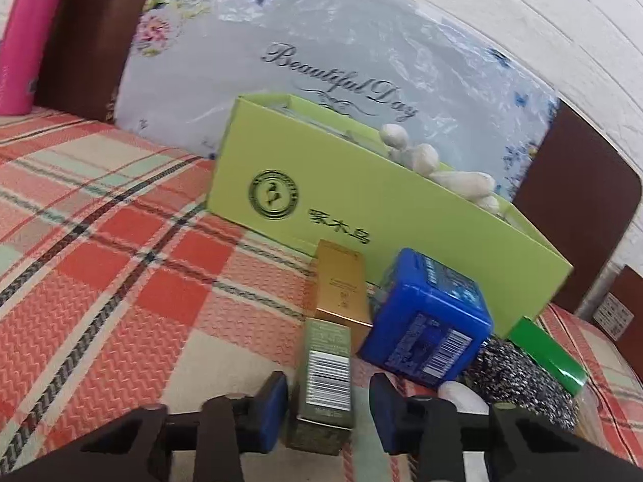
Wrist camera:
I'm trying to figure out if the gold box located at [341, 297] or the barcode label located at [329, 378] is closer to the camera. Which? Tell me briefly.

Pretty sure it's the barcode label.

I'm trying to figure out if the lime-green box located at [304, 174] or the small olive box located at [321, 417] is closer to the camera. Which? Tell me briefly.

Pretty sure it's the small olive box.

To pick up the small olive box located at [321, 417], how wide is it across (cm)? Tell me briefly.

Probably around 2.1 cm.

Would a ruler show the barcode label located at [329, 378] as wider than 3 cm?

no

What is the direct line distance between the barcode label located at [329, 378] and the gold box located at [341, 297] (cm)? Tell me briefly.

My estimate is 6.8 cm.

